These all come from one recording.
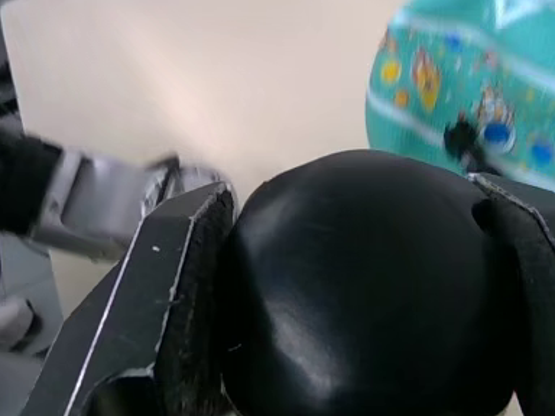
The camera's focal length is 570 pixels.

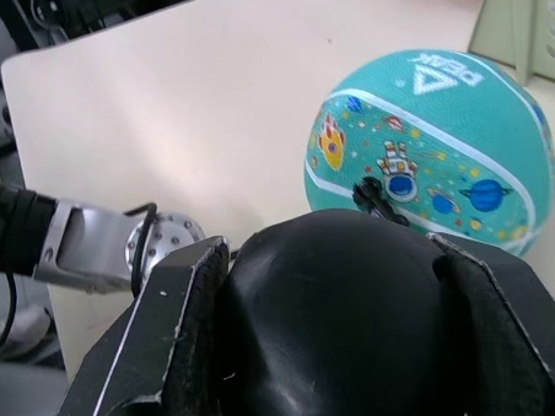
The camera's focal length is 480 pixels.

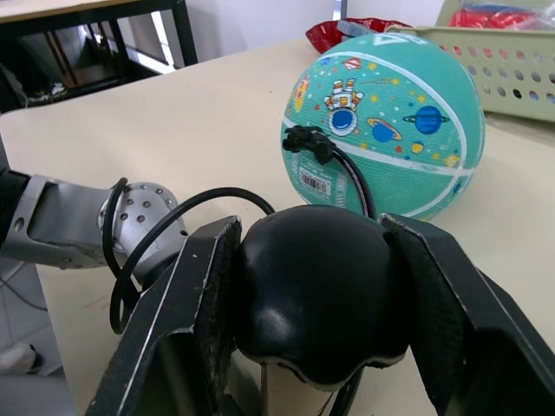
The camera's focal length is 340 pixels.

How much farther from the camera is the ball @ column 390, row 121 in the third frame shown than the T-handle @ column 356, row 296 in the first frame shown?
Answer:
0.14 m
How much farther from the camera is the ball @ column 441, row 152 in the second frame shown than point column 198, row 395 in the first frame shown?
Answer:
0.20 m
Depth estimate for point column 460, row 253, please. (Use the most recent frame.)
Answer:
About 0.07 m
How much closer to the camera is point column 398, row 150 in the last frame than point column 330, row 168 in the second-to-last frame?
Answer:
0.10 m
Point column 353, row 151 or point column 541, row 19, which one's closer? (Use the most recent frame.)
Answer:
Point column 353, row 151
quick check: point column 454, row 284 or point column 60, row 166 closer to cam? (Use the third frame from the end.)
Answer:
Point column 454, row 284
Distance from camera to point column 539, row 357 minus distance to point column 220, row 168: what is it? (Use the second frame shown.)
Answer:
About -0.45 m
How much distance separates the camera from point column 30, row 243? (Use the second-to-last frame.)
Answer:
About 0.31 m
